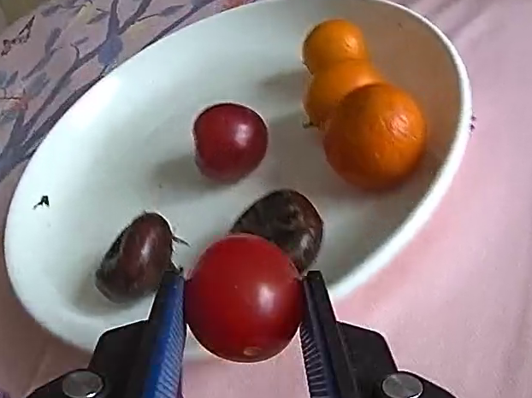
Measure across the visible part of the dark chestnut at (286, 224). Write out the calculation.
Real size ≈ 3.3 cm
Edge pixels: (253, 204), (320, 245)
Size in pixels = √((320 - 253)² + (245 - 204)²) = 79 px
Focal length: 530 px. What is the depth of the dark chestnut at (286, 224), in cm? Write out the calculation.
Depth = focal length × real size / size in pixels = 530 × 3.3 / 79 = 22.1 cm
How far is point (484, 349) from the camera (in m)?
0.167
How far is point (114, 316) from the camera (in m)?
0.228
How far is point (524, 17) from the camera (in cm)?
28.3
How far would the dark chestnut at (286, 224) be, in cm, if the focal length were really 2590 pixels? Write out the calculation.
Depth = focal length × real size / size in pixels = 2590 × 3.3 / 79 = 108.2 cm
